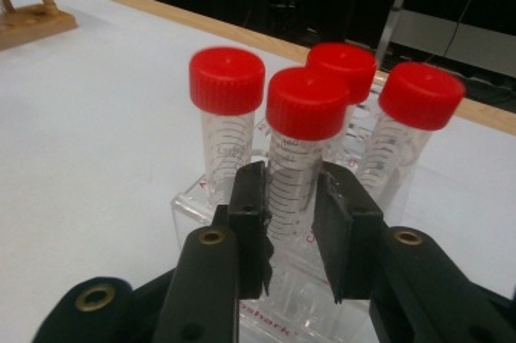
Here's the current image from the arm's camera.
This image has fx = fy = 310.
**Question:** How wide does the hand have to open to take the red screw cap at [309, 95]?
**Answer:** Somewhere near 1.6 centimeters.

**Question:** Give me the depth of the red screw cap at [309, 95].
**Answer:** Depth: 6.1 centimeters.

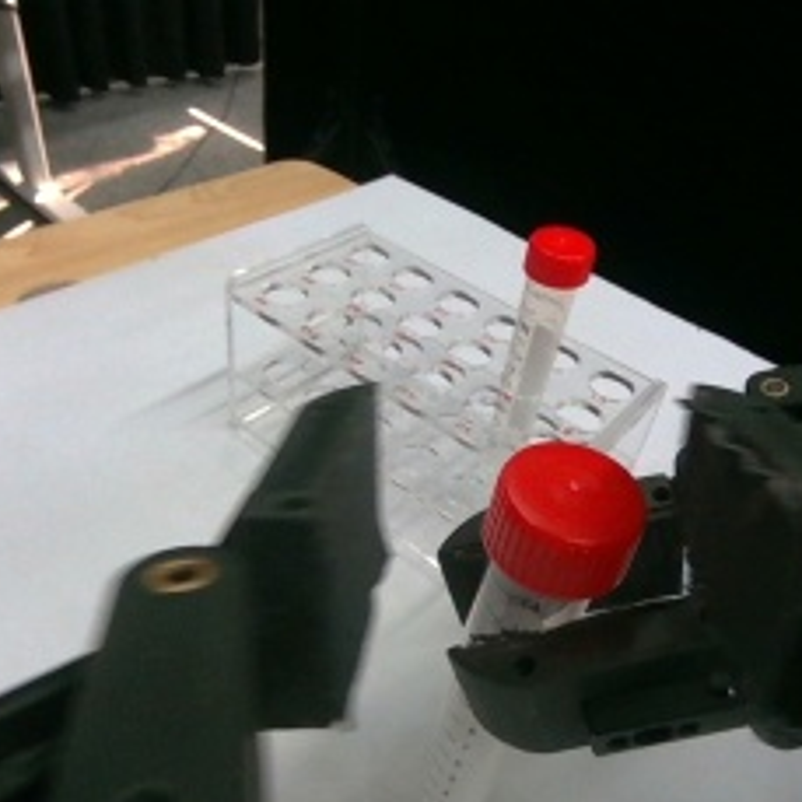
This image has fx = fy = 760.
**Question:** How wide does the hand have to open to take the red cap at [569, 513]?
**Answer:** Somewhere near 2.0 centimeters.

**Question:** Give me the depth of the red cap at [569, 513].
**Answer:** Depth: 10.0 centimeters.

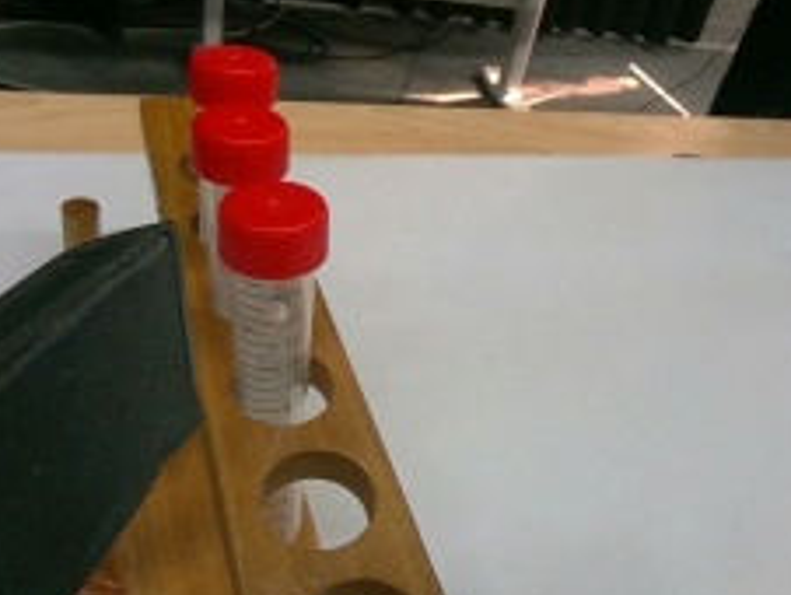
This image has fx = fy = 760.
**Question:** Give me the depth of the red cap at [271, 215].
**Answer:** Depth: 14.3 centimeters.

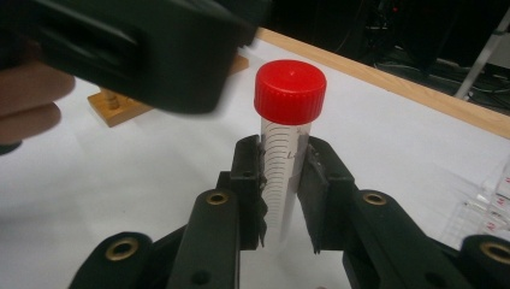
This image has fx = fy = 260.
**Question:** Give me the depth of the small red cap.
**Answer:** Depth: 6.1 centimeters.

